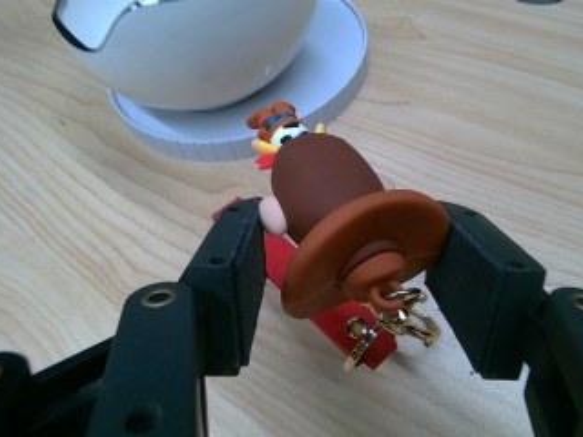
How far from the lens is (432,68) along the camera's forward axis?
239 mm

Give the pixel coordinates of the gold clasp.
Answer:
[392,323]

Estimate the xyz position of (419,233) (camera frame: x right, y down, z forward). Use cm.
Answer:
(3.0, 0.4, 9.1)

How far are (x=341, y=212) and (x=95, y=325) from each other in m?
0.15

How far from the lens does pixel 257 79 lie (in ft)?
0.64

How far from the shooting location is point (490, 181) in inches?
7.47

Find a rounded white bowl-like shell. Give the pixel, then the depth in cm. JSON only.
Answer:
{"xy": [195, 42], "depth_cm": 16.3}

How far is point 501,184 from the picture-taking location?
18.8cm

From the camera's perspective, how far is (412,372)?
0.15m

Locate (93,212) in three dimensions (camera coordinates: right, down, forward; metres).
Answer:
(-0.106, -0.003, 0.219)

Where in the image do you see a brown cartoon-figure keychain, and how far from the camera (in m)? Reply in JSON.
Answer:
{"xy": [332, 195], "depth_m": 0.096}

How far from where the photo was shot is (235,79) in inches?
7.34

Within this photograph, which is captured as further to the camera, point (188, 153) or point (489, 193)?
point (188, 153)

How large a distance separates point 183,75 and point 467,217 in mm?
137

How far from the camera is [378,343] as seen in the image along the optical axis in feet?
0.49

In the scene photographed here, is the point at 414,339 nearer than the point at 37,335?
Yes

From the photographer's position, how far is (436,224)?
0.297ft

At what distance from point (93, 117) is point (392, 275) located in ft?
0.80

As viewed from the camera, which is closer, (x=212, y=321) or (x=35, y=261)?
(x=212, y=321)

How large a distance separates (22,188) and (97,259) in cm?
7.8
